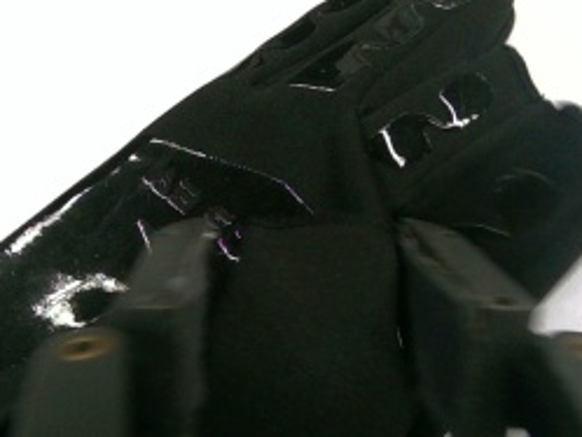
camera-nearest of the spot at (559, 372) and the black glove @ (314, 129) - The spot at (559, 372)
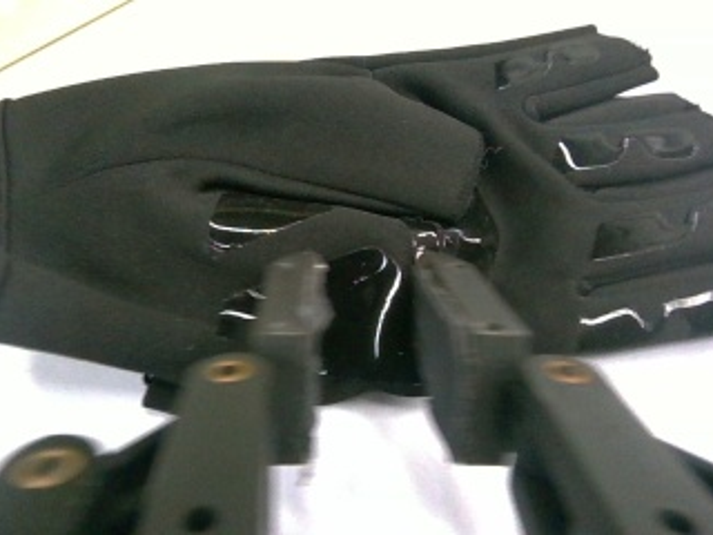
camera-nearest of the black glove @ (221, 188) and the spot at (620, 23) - The black glove @ (221, 188)
